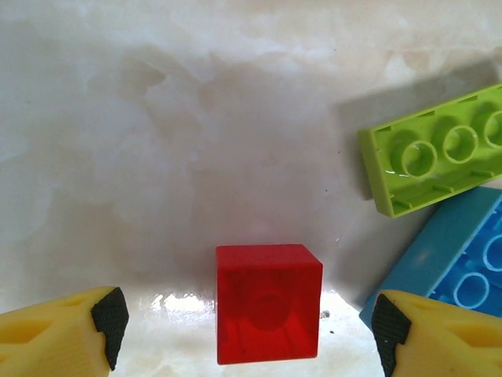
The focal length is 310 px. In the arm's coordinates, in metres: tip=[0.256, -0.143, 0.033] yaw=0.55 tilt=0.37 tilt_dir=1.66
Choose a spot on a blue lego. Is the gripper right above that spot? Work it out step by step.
Blue lego: pixel (459, 263)
Going straight down, the gripper lands at: (247, 302)
Gap right in the image ≈ 0.072 m
Gap up in the image ≈ 0.009 m
Image right, in the arm's axes = (cos(yaw), sin(yaw)) = (cos(0.55), sin(0.55)) = (0.853, 0.523)
Image up, in the arm's axes = (-sin(yaw), cos(yaw)) = (-0.523, 0.853)
Move = gap right · image right + gap up · image up = 0.072 · (0.853, 0.523) + 0.009 · (-0.523, 0.853) = (0.057, 0.045) m
Goal = tip + move = (0.256, -0.143) + (0.057, 0.045) = (0.313, -0.098) m
Distance to move = √(0.057² + 0.045²) = 0.073 m
Lined up (within 0.02 m)? 0.073 ≥ 0.02, so no
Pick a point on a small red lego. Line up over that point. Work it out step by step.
Small red lego: pixel (268, 312)
Going straight down, the gripper lands at: (247, 302)
Gap right in the image ≈ 0.006 m
Gap up in the image ≈ -0.004 m
Image right, in the arm's axes = (cos(yaw), sin(yaw)) = (cos(0.55), sin(0.55)) = (0.853, 0.523)
Image up, in the arm's axes = (-sin(yaw), cos(yaw)) = (-0.523, 0.853)
Move = gap right · image right + gap up · image up = 0.006 · (0.853, 0.523) + (-0.004) · (-0.523, 0.853) = (0.007, 0.000) m
Goal = tip + move = (0.256, -0.143) + (0.007, 0.000) = (0.263, -0.143) m
Distance to move = √(0.007² + 0.000²) = 0.007 m
Lined up before moving (within 0.02 m)? 0.007 < 0.02, so yes
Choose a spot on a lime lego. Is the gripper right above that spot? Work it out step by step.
Lime lego: pixel (435, 149)
Going straight down, the gripper lands at: (247, 302)
Gap right in the image ≈ 0.067 m
Gap up in the image ≈ 0.047 m
Image right, in the arm's axes = (cos(yaw), sin(yaw)) = (cos(0.55), sin(0.55)) = (0.853, 0.523)
Image up, in the arm's axes = (-sin(yaw), cos(yaw)) = (-0.523, 0.853)
Move = gap right · image right + gap up · image up = 0.067 · (0.853, 0.523) + 0.047 · (-0.523, 0.853) = (0.033, 0.075) m
Goal = tip + move = (0.256, -0.143) + (0.033, 0.075) = (0.289, -0.068) m
Distance to move = √(0.033² + 0.075²) = 0.082 m
Lined up (within 0.02 m)? 0.082 ≥ 0.02, so no
